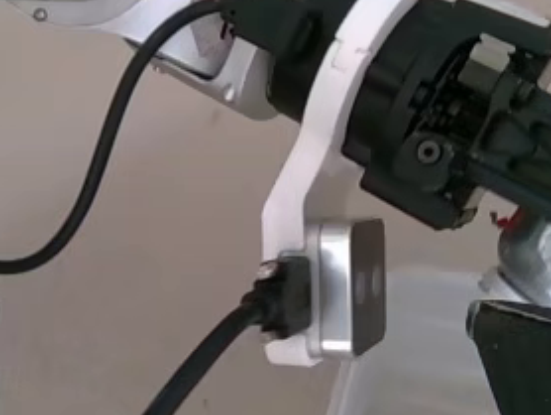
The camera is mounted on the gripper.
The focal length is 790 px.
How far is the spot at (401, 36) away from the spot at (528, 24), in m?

About 0.033 m.

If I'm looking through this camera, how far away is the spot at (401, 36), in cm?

About 21.1 cm.

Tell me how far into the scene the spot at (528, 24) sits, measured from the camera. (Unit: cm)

About 21.6 cm.

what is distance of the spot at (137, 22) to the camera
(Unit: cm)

About 25.1 cm.

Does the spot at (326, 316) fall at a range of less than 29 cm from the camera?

Yes.

